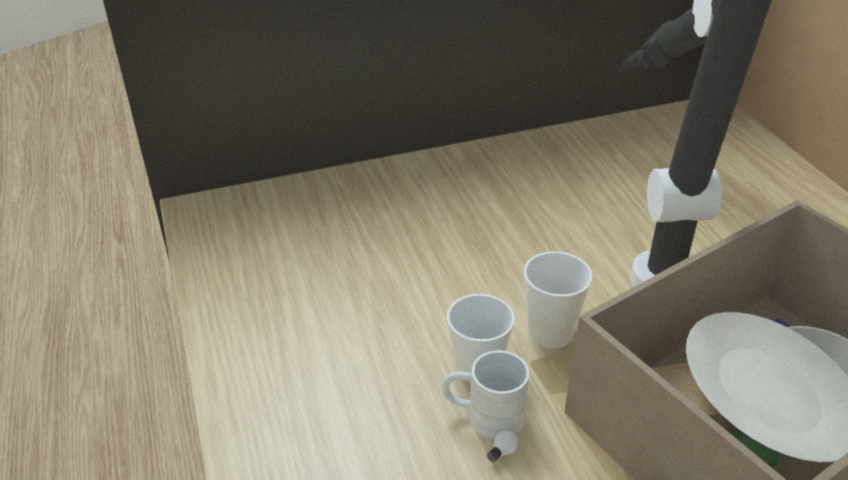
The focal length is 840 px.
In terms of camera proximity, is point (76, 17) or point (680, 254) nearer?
point (680, 254)

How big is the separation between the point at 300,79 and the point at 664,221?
633mm

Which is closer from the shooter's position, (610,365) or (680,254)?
(610,365)

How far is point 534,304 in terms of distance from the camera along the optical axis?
3.687 feet

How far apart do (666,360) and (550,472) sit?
25.2 centimetres

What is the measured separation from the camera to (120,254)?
252.0 cm

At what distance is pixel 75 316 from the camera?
2313 mm

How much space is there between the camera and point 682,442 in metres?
0.90

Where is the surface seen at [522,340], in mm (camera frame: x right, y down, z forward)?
(138, 141, 1182)

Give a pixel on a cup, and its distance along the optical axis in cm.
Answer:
(478,324), 114.4 cm

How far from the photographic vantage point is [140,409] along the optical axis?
205.7 cm

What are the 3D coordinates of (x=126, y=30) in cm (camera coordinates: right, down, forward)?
(-44.3, -31.2, 125.8)

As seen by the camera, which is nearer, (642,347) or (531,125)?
(642,347)

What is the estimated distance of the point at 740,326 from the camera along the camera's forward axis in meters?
1.07

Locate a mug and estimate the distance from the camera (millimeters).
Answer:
[489,403], 1010 millimeters

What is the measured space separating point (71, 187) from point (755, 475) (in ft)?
8.21

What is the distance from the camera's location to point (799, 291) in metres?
1.19

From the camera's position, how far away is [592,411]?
1024 millimetres

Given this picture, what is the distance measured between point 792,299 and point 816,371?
0.607 feet
